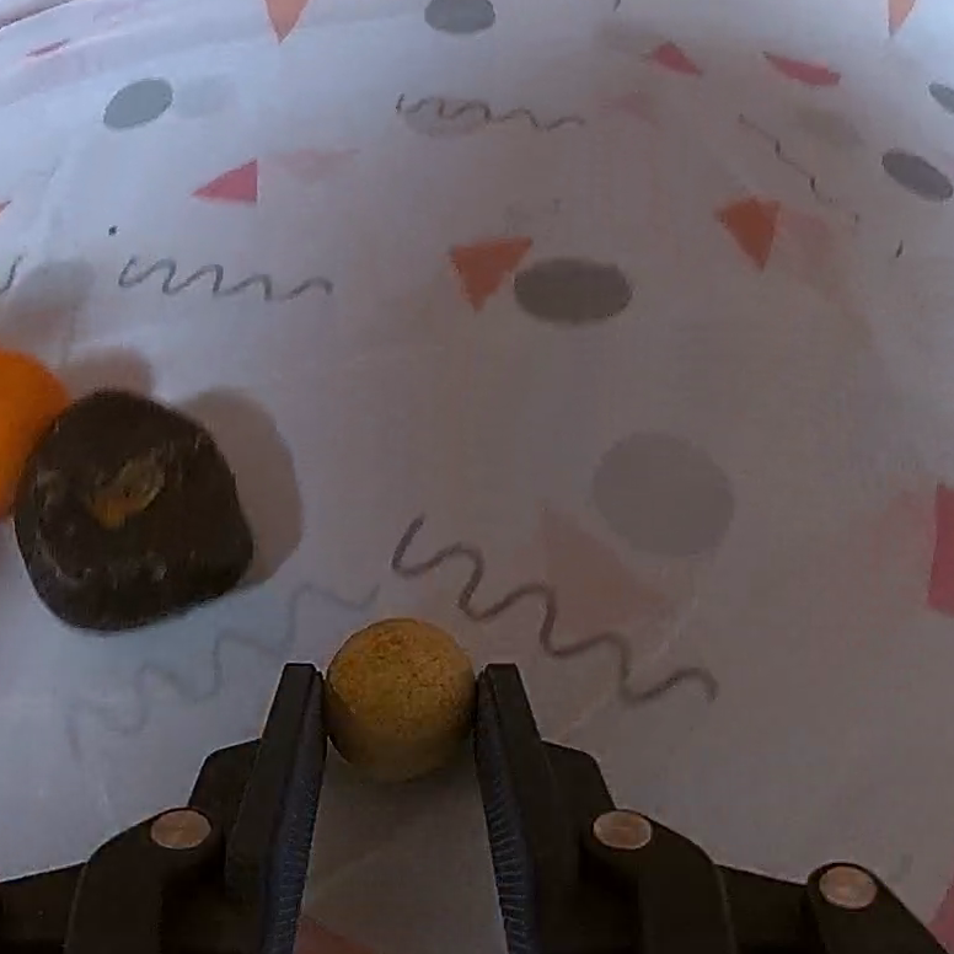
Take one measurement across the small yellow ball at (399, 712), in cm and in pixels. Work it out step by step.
Physical size ≈ 2.7 cm
Edges: (399, 617), (399, 782)
Size in pixels = 782 - 617 = 165 px
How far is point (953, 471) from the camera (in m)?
0.149
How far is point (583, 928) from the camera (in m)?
0.066
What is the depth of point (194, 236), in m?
0.220
